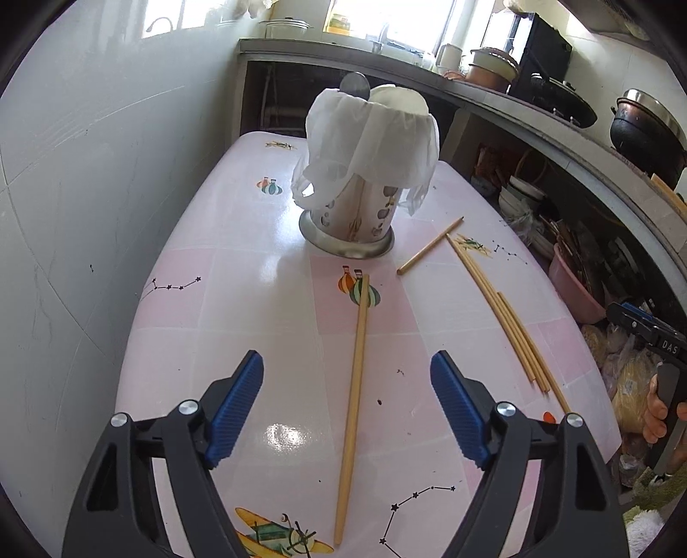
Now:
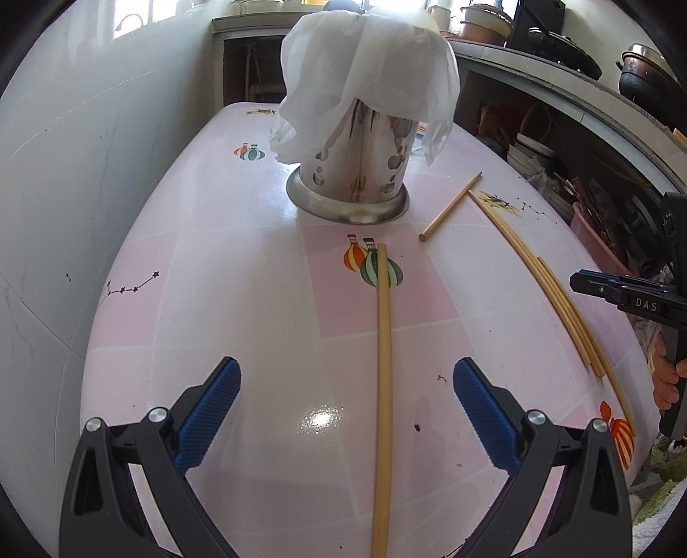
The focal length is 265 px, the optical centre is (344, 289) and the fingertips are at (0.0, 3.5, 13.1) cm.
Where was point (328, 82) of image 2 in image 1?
[339, 156]
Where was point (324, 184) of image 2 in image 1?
[329, 226]
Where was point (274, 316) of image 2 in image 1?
[286, 319]
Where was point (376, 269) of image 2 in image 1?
[360, 293]
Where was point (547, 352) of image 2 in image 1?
[492, 365]
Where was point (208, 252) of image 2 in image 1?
[238, 267]
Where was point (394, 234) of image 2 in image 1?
[378, 267]
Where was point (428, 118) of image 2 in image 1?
[409, 184]
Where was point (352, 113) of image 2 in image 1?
[355, 176]
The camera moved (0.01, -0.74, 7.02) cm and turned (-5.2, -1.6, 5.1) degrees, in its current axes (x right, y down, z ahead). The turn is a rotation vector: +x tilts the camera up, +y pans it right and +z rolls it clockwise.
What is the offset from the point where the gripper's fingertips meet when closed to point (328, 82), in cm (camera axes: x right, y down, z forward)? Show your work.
Same point in image 1: (339, 156)
Lens distortion: too large to triangulate
Depth ~ 11.8 cm
Right of the camera ~ -0.9 cm
Down from the camera ~ -11.9 cm
From the fingertips = (right, down, depth) - fingertips = (-0.9, -11.9, 11.8) - (0.0, 3.5, 13.1) = (-0.9, -15.4, -1.3) cm
Between the fingers? no
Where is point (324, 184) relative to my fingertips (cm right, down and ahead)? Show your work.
Same point in image 1: (329, 226)
Lens distortion: too large to triangulate
Depth ~ 20.5 cm
Right of the camera ~ -1.6 cm
Down from the camera ~ -8.6 cm
From the fingertips = (right, down, depth) - fingertips = (-1.6, -8.6, 20.5) - (0.0, 3.5, 13.1) = (-1.6, -12.1, 7.4) cm
Between the fingers? no
